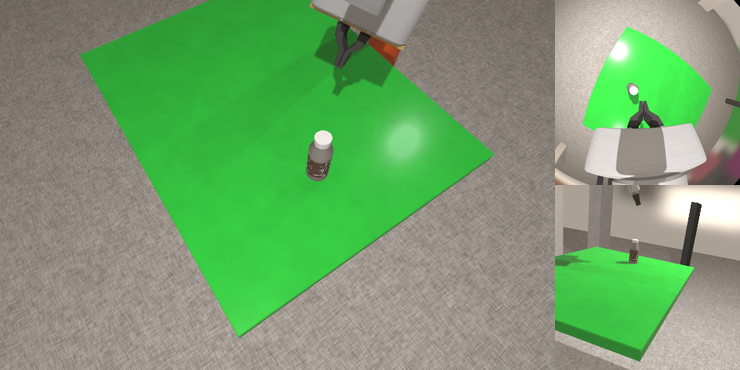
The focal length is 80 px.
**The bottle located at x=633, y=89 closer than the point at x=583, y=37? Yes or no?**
Yes

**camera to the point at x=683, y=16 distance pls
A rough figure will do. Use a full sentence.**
Looking through the camera, the point at x=683, y=16 is about 44 in away.

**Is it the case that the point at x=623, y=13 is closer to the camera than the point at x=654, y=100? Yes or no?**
No

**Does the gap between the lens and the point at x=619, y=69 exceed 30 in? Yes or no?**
No

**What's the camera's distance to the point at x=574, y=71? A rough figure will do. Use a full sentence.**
From the look of it, the point at x=574, y=71 is 32 in from the camera.

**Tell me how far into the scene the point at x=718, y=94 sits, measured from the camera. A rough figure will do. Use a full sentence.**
From the look of it, the point at x=718, y=94 is 67 in from the camera.

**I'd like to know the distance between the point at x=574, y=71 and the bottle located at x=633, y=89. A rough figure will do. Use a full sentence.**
The vector from the point at x=574, y=71 to the bottle located at x=633, y=89 has a length of 45 in.

